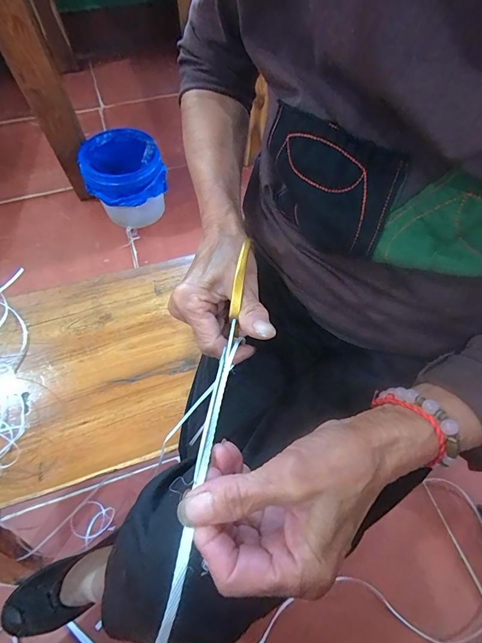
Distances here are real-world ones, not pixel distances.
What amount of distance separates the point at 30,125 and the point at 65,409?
1482 mm

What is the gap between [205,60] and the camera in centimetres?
30.5

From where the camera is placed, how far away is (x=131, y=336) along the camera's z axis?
453 mm

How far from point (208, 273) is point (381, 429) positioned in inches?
5.91

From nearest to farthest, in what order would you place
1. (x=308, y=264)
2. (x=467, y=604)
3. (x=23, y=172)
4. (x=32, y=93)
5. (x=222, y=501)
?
(x=222, y=501)
(x=308, y=264)
(x=467, y=604)
(x=32, y=93)
(x=23, y=172)

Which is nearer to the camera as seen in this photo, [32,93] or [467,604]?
[467,604]

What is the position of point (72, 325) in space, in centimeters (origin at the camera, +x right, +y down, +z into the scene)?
(-22.6, 0.5, 46.1)

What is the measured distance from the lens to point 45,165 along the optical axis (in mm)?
1322

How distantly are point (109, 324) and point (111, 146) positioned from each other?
0.83 meters

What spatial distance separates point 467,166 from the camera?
0.586 feet

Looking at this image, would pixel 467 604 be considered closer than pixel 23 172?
Yes

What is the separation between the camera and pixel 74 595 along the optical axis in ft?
1.56

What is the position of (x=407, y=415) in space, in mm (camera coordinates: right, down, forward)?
(92, 52, 189)

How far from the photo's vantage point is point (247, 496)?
16.0 centimetres

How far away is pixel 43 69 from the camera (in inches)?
34.54

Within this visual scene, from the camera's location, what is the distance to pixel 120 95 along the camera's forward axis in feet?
5.24

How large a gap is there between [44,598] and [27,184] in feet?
4.27

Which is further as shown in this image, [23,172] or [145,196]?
[23,172]

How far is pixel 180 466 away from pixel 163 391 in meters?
0.14

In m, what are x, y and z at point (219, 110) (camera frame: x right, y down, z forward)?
(-0.020, -0.189, 0.308)

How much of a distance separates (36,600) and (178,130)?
1.62 m

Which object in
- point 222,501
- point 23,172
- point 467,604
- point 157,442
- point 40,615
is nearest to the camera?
point 222,501

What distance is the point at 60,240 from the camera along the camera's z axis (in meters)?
1.17
